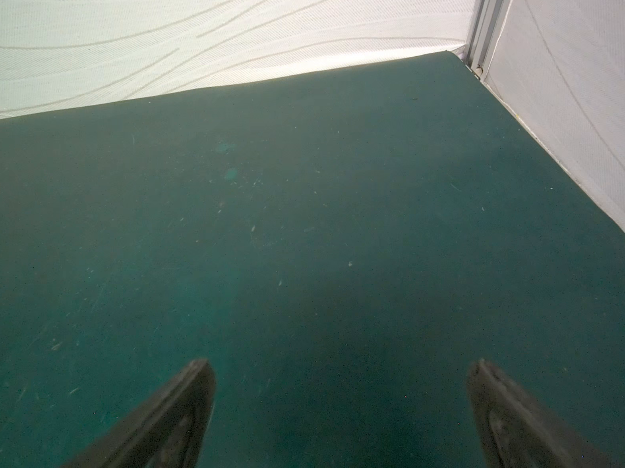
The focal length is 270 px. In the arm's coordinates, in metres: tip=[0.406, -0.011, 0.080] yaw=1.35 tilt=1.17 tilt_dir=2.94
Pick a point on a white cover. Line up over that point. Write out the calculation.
White cover: pixel (598, 70)
Where the gripper would land: (347, 414)
Error right in the image ~ 0.235 m
Error up in the image ~ 0.235 m
Image right, in the arm's axes = (cos(yaw), sin(yaw)) = (cos(1.35), sin(1.35)) = (0.219, 0.976)
Image up, in the arm's axes = (-sin(yaw), cos(yaw)) = (-0.976, 0.219)
Move = error right * image right + error up * image up = 0.235 * (0.219, 0.976) + 0.235 * (-0.976, 0.219) = (-0.178, 0.281) m
New position = tip + move = (0.406, -0.011) + (-0.178, 0.281) = (0.228, 0.270) m
Length of the move = sqrt((-0.178)**2 + 0.281**2) = 0.333 m
Lined up already (within 0.02 m)? 0.333 >= 0.02, so no
